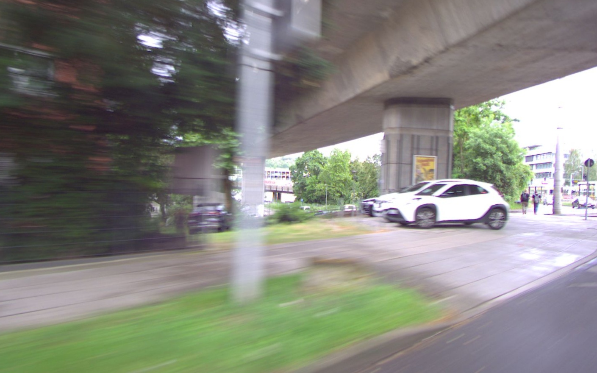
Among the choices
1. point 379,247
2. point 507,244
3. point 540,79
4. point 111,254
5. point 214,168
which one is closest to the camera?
point 111,254

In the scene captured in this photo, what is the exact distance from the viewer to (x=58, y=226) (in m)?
6.35

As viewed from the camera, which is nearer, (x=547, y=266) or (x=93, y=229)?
(x=93, y=229)

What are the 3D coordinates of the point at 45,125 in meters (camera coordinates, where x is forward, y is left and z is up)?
(6.08, 3.82, 0.89)

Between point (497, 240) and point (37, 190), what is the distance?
33.2 feet

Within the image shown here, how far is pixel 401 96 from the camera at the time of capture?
79.4ft

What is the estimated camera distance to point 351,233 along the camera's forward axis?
11.2m

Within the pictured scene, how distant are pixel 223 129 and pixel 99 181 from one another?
4370 millimetres

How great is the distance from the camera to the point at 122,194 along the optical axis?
722cm

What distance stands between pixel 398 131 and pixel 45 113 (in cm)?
2052

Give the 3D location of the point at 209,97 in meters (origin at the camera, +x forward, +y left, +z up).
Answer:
(6.32, 1.36, 1.30)

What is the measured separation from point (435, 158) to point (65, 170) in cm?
2211

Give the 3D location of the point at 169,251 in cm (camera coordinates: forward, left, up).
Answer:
(761, 239, -115)

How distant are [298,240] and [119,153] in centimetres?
431

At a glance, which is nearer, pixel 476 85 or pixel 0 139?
pixel 0 139

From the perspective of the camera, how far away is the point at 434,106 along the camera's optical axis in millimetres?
24506

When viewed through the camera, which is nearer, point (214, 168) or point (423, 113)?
point (423, 113)

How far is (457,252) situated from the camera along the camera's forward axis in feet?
28.9

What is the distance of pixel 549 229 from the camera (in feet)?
45.7

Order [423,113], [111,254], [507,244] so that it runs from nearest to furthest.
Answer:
[111,254]
[507,244]
[423,113]

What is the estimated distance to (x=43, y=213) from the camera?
614cm

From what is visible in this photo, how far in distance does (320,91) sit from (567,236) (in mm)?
8686

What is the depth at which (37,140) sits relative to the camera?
607 cm
